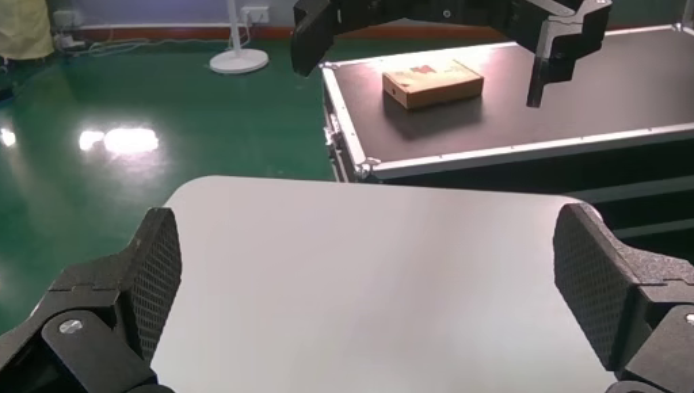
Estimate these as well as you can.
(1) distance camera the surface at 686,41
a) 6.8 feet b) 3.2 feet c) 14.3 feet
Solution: a
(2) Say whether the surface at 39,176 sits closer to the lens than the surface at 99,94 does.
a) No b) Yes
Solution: b
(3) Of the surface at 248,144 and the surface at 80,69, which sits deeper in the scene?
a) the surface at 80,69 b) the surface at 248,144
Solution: a
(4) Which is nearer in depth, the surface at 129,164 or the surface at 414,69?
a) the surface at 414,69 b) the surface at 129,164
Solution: a
